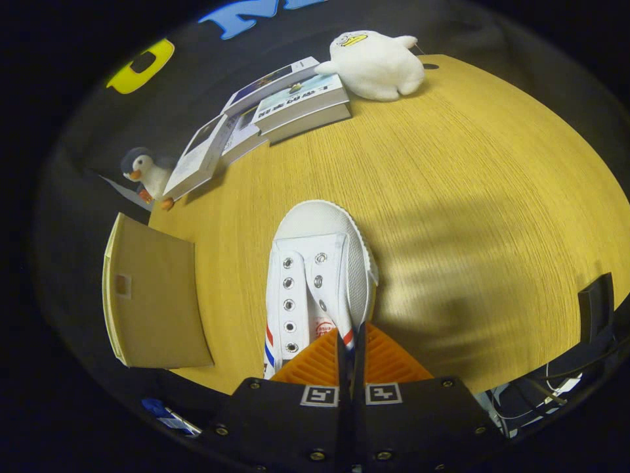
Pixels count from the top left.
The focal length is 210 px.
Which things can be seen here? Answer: There is a white shoe, several books, a white plush toy with a yellow beak, a small penguin figure, a tan box-like object, a wooden table, some white cables and a gripper with orange fingers.
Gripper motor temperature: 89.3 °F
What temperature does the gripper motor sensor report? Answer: The gripper motor sensor reports 89.3 °F.
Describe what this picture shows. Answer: A wide-angle view from a gripper shows a white shoe between its orange fingers over a light wooden table, with books, a white plush toy, a penguin figure and a tan box-like object around the edges.
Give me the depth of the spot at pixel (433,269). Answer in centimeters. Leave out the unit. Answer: 18.5
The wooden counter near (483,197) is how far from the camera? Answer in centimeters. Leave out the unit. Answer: 18.0
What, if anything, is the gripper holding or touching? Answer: The gripper's orange fingers are at the open end of a white lace-up style shoe and appear to be gripping it.
